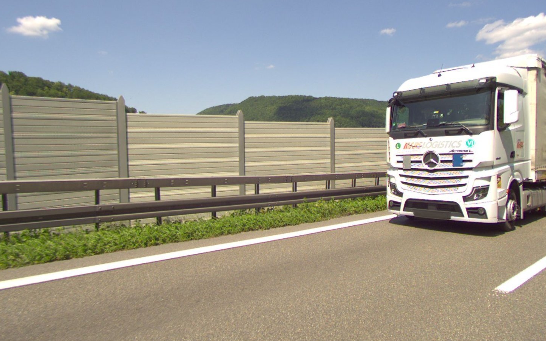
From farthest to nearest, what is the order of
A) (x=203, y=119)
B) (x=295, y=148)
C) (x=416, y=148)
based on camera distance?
(x=295, y=148)
(x=203, y=119)
(x=416, y=148)

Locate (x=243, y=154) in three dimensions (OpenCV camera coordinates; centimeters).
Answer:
(-104, -56, 1346)

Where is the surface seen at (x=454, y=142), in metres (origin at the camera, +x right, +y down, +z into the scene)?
(3.87, -0.59, 8.14)

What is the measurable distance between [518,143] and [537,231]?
185 centimetres

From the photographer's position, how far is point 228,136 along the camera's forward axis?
13.2m

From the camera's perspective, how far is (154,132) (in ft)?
39.4

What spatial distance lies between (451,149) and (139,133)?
29.1 ft

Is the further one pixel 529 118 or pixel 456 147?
pixel 529 118

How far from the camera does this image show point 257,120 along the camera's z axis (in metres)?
13.7

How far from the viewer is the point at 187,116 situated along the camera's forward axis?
12.5m

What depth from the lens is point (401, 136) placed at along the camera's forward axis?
359 inches

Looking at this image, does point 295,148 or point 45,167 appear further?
point 295,148

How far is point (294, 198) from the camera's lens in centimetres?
982

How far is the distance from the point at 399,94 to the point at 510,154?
2.75 m

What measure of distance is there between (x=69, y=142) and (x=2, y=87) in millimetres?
2042

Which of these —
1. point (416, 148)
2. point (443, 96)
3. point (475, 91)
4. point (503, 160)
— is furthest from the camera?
point (443, 96)

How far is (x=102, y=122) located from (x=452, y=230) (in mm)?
9832

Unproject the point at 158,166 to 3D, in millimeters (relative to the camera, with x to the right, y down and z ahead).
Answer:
(-3726, -112, 12165)

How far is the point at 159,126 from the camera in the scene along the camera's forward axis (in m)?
12.1

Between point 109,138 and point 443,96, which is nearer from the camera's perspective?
point 443,96

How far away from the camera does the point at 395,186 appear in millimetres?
9443

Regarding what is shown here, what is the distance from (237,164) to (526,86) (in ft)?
28.5

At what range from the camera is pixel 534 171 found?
9.24 m
